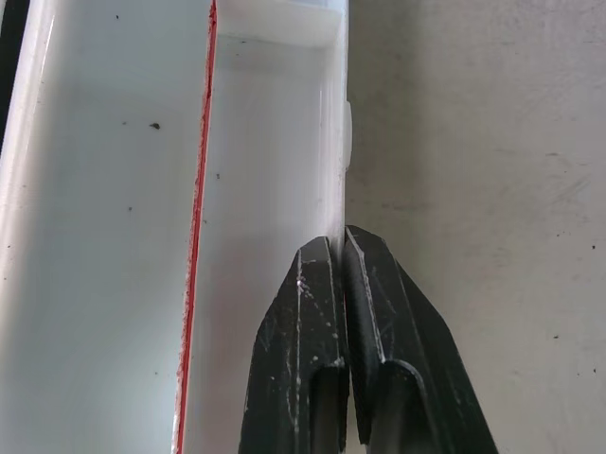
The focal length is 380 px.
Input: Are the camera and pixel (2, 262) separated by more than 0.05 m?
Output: Yes
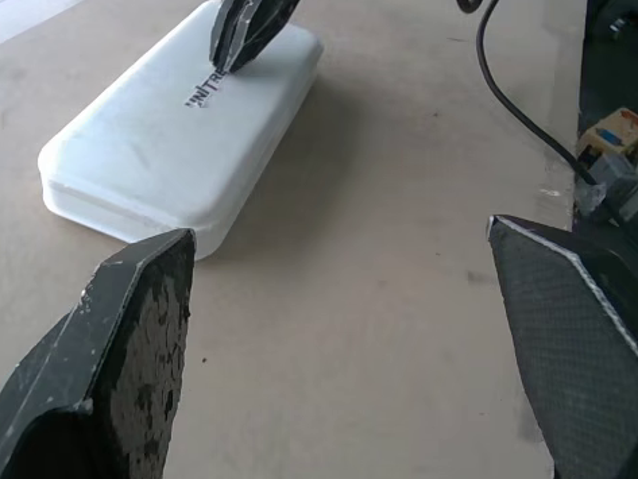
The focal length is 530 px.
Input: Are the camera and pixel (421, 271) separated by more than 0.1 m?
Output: Yes
